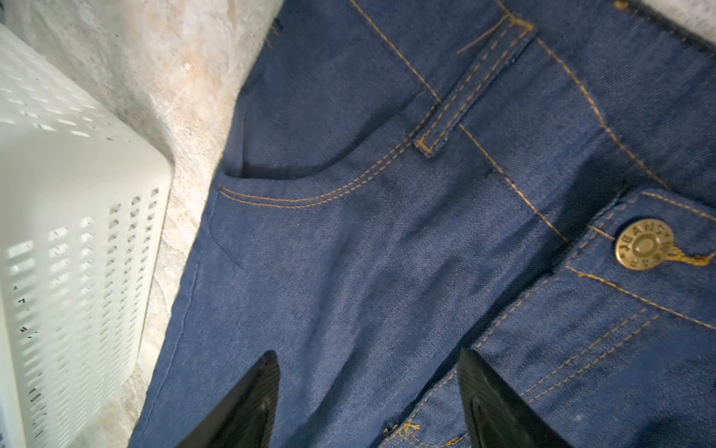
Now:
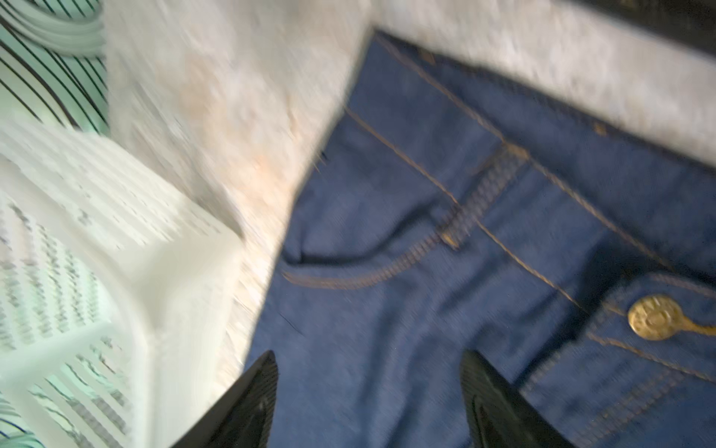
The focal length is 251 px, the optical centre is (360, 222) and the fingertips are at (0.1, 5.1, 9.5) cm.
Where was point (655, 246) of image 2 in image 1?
[653, 164]
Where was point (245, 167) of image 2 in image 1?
[173, 68]
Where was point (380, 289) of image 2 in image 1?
[335, 210]
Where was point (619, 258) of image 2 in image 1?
[612, 175]
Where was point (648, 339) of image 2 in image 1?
[630, 269]
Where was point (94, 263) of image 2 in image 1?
out of view
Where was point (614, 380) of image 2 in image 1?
[583, 322]
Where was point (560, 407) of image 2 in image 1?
[520, 354]
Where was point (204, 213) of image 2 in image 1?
[124, 125]
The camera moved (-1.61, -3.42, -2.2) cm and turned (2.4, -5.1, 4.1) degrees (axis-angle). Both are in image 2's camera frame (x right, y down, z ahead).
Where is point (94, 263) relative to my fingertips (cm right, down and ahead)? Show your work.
Same point in image 1: out of view, so can't triangulate
Estimated depth ≈ 12.4 cm
Right of the camera = (x - centre x) · depth / focal length = (94 - 360) · 12.4 / 251 = -13.1 cm
Down from the camera = (y - centre y) · depth / focal length = (263 - 222) · 12.4 / 251 = 2.0 cm
From the fingertips = (right, down, depth) - fingertips = (-13.1, 2.0, 12.4) - (0.1, 5.1, 9.5) = (-13.2, -3.1, 2.9) cm
Between the fingers? no
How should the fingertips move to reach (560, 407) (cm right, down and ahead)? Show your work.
Same point in image 1: (520, 354)
Lens distortion: small, but non-square pixels can throw off triangulation
Estimated depth ≈ 15.0 cm
Right of the camera ≈ 11.9 cm
Down from the camera ≈ 10.3 cm
From the fingertips = (right, down, depth) - fingertips = (11.9, 10.3, 15.0) - (0.1, 5.1, 9.5) = (11.8, 5.2, 5.5) cm
Between the fingers? no
